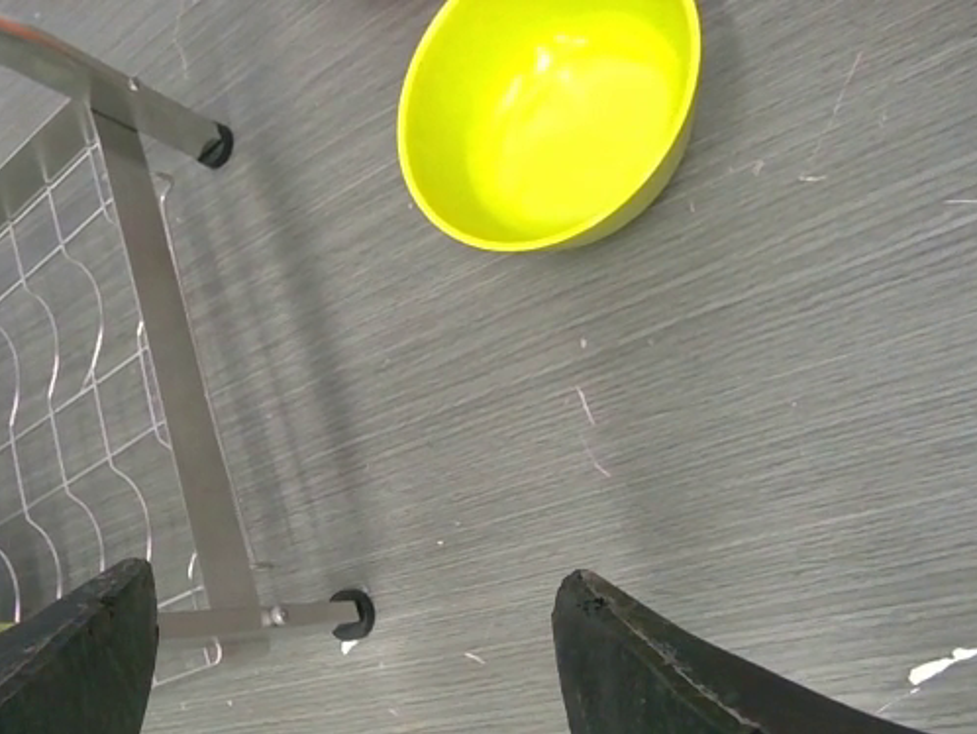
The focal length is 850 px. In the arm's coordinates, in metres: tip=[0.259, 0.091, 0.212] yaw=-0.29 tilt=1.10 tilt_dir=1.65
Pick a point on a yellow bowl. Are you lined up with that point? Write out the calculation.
Yellow bowl: pixel (550, 83)
Going straight down, the gripper lands at: (675, 575)
Offset right in the image ~ -0.035 m
Offset up in the image ~ 0.193 m
Image right, in the arm's axes = (cos(yaw), sin(yaw)) = (cos(-0.29), sin(-0.29)) = (0.958, -0.286)
Image up, in the arm's axes = (-sin(yaw), cos(yaw)) = (0.286, 0.958)
Move = offset right * image right + offset up * image up = -0.035 * (0.958, -0.286) + 0.193 * (0.286, 0.958) = (0.022, 0.195) m
Target = tip + move = (0.259, 0.091) + (0.022, 0.195) = (0.281, 0.286) m
Distance to move = sqrt(0.022**2 + 0.195**2) = 0.196 m
Lined up (within 0.02 m)? 0.196 >= 0.02, so no
